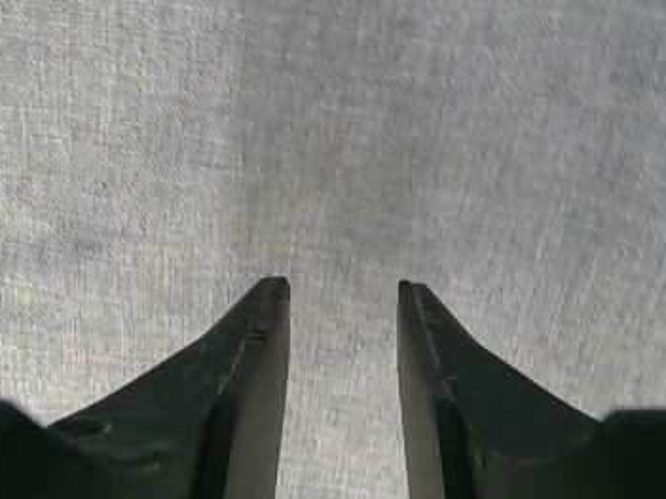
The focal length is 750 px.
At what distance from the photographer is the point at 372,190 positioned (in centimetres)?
16.0

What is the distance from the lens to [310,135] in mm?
156

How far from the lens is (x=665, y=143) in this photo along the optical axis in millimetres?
152

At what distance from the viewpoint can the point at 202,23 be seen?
14.9cm

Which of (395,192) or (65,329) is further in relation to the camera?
(65,329)

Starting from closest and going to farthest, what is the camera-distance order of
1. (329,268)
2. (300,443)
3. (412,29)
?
(412,29) → (329,268) → (300,443)

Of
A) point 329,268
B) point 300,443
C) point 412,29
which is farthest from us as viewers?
point 300,443

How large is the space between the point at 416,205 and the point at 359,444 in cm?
7.1

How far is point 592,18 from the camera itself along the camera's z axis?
0.143 meters

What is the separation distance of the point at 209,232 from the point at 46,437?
0.418 feet

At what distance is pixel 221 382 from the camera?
0.093 m

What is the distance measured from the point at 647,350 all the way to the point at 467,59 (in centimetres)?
8.3

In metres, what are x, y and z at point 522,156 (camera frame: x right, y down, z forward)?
(0.040, -0.020, 0.155)

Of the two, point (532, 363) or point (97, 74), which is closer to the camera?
point (97, 74)

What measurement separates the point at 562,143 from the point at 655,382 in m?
0.066

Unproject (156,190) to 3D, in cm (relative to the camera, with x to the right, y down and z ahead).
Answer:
(-3.9, -1.3, 16.5)

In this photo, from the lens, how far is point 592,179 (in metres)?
0.156

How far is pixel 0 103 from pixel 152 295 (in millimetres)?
54

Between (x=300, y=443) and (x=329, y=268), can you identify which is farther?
(x=300, y=443)

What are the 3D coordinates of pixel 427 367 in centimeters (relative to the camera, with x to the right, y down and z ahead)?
(1.3, 1.6, 9.9)

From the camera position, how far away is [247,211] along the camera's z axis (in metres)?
0.165

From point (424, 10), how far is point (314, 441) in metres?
0.113

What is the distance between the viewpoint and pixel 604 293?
0.551 feet
